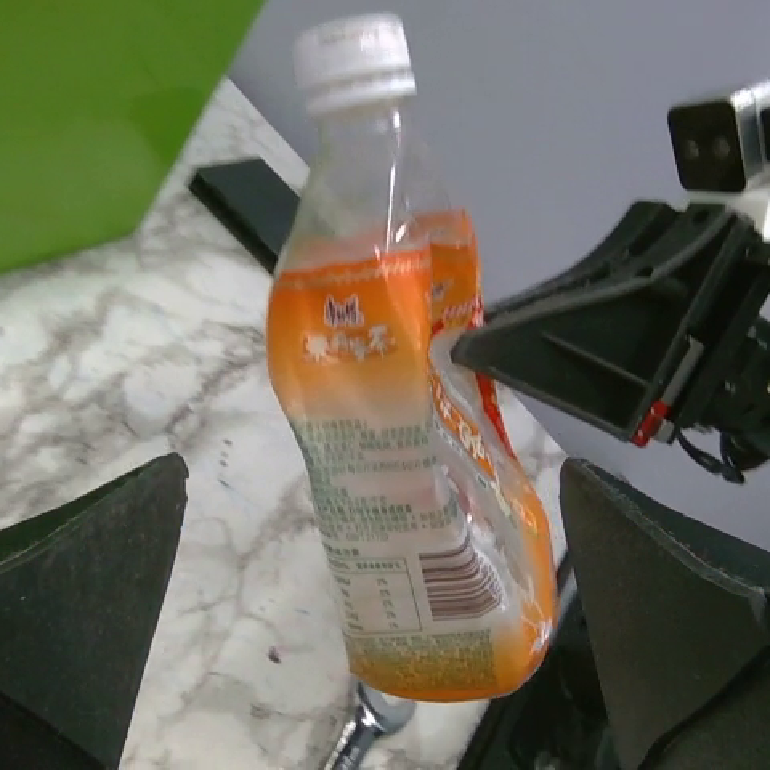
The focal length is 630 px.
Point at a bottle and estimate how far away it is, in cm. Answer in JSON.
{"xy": [432, 522], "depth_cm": 15.2}
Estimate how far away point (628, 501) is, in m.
0.112
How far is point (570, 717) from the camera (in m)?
0.487
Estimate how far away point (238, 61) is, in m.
0.824
